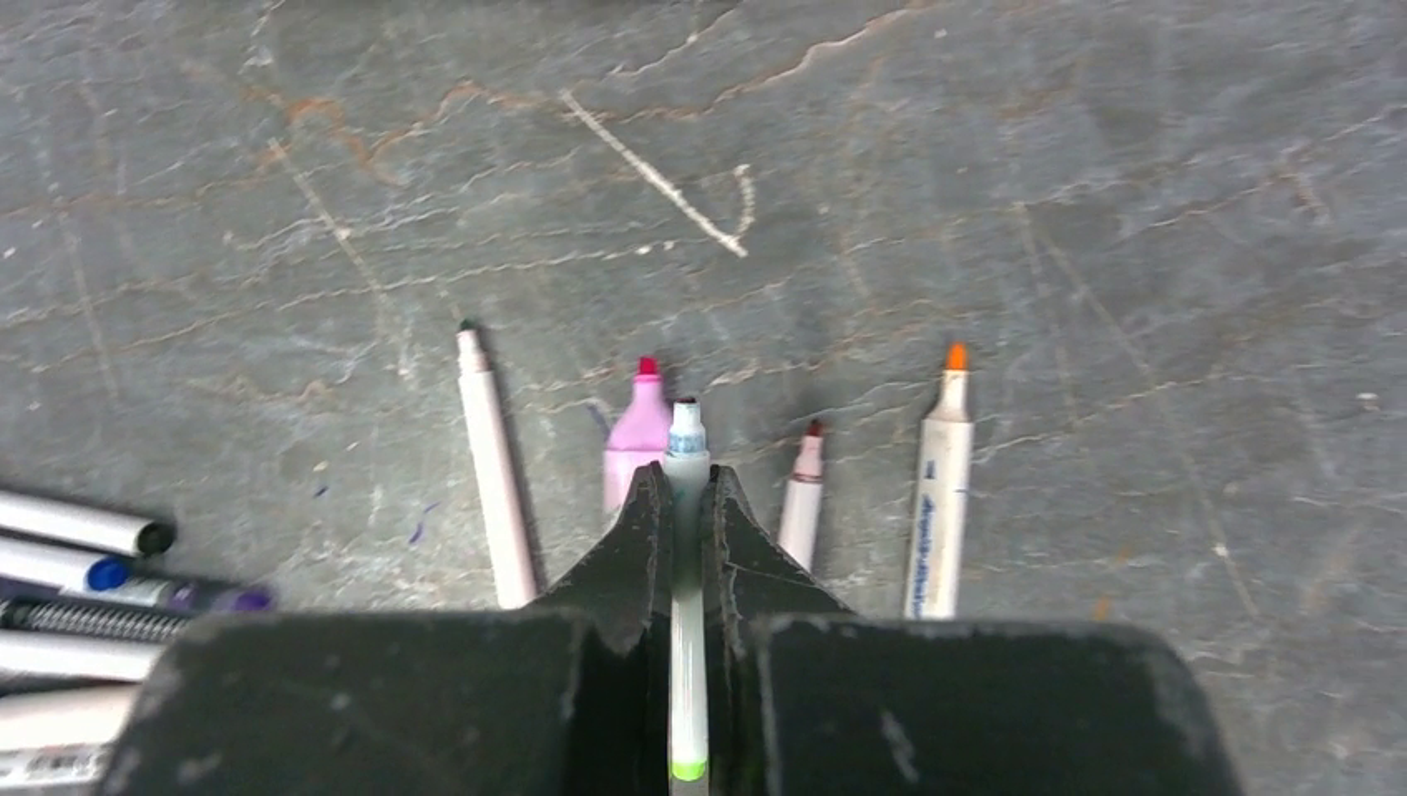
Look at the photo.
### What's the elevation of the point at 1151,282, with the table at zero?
0.0 cm

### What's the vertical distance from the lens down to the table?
19.8 cm

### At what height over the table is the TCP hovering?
5.0 cm

